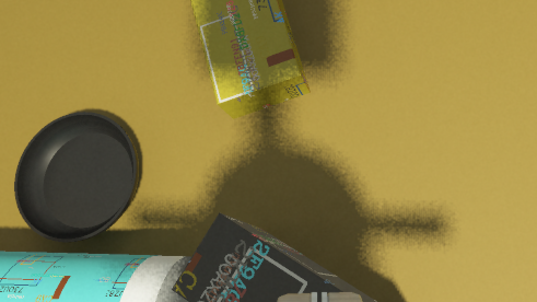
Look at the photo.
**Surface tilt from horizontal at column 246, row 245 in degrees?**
0

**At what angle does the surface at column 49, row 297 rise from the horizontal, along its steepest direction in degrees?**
25

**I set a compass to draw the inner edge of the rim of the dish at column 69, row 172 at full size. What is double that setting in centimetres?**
6.7

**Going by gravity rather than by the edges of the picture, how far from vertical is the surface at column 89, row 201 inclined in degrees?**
90

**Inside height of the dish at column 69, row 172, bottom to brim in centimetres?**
1.2

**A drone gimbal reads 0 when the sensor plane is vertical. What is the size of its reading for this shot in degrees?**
70

